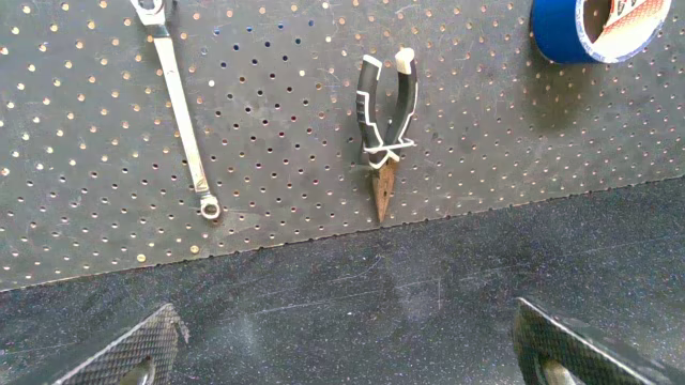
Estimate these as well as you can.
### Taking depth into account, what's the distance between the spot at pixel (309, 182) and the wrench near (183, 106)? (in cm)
13.2

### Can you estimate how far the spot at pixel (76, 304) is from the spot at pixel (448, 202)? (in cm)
37.9

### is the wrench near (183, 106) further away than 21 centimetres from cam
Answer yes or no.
yes

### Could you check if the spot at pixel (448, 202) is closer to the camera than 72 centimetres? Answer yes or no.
yes

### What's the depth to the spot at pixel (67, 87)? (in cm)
27.4

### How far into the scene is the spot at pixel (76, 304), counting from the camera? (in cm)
31.2

